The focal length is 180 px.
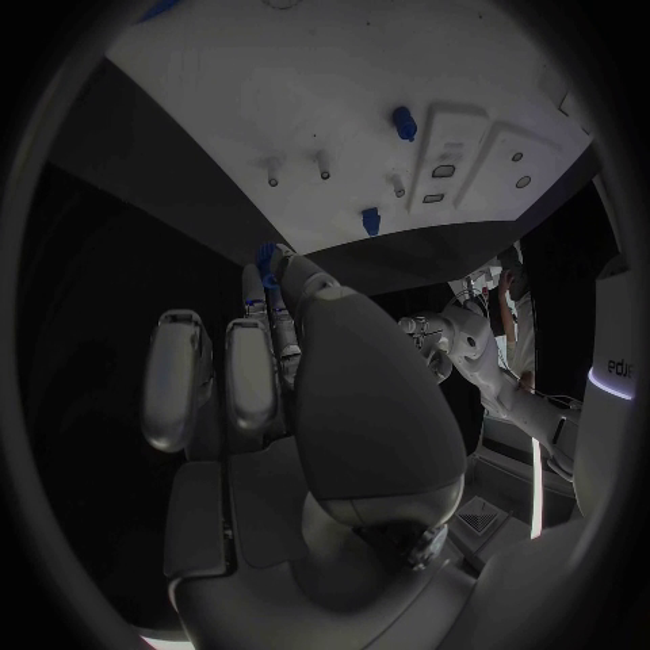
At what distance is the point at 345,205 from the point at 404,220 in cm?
9.0

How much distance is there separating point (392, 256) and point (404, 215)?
128 millimetres

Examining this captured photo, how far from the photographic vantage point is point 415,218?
20.9cm

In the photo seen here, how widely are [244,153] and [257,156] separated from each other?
0.41 inches

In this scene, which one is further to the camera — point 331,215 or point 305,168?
point 331,215

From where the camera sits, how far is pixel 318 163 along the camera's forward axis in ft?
0.386

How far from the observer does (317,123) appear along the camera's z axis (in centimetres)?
9.4

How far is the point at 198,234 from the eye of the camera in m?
0.173

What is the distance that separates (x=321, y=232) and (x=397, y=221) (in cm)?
10.2

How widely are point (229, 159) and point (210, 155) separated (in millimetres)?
15

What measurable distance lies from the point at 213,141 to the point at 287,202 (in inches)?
3.39

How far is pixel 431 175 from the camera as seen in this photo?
0.129 m

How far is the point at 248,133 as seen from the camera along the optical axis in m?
0.091

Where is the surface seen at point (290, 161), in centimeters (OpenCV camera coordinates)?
(-2.3, -10.2, 12.0)

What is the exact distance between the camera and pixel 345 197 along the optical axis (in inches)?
6.60

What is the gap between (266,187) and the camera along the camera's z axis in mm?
140

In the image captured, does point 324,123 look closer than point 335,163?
Yes

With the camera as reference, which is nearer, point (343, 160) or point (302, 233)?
point (343, 160)

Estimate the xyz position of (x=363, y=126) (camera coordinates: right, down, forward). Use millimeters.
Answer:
(31, -111, 98)

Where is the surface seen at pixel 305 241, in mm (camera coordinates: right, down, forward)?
(-19, -90, 238)

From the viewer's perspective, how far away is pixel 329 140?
10.7 cm

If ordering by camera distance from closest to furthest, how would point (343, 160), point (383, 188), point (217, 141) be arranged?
point (217, 141), point (343, 160), point (383, 188)

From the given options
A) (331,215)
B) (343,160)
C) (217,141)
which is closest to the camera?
(217,141)
